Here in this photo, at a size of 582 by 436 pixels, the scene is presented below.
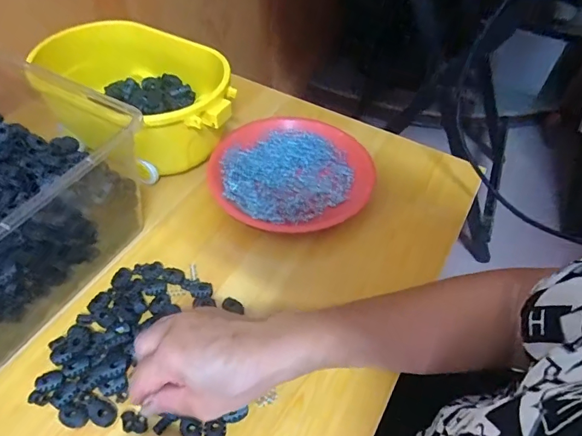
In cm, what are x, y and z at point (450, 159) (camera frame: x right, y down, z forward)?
(21.3, -7.8, 57.7)

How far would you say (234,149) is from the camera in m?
0.542

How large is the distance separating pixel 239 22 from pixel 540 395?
35.44 inches

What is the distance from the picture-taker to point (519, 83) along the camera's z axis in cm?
126.9

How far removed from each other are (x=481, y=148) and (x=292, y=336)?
1.297 metres

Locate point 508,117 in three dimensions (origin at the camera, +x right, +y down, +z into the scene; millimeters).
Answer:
(714, -330, 1418)

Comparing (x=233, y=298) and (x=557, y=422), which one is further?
(x=233, y=298)

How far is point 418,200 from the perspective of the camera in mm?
535

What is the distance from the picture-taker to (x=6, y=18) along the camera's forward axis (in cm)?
85.8

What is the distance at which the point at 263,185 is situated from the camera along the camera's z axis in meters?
0.513

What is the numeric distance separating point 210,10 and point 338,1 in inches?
11.37

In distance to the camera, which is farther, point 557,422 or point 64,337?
point 64,337

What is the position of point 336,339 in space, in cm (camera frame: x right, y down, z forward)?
(3.2, 8.7, 30.9)

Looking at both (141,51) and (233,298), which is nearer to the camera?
(233,298)

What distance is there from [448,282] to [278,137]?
29.8cm

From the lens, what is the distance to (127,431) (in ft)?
1.125

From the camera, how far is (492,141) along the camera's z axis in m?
1.383

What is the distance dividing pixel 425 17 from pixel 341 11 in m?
0.157

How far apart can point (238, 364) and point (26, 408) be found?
0.649 feet

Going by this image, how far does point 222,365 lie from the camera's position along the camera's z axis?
0.284m

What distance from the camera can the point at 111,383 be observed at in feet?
1.184

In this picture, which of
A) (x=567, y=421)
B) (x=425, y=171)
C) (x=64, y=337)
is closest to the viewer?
(x=567, y=421)

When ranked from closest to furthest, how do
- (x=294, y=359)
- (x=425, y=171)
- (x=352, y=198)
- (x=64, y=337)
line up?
(x=294, y=359), (x=64, y=337), (x=352, y=198), (x=425, y=171)
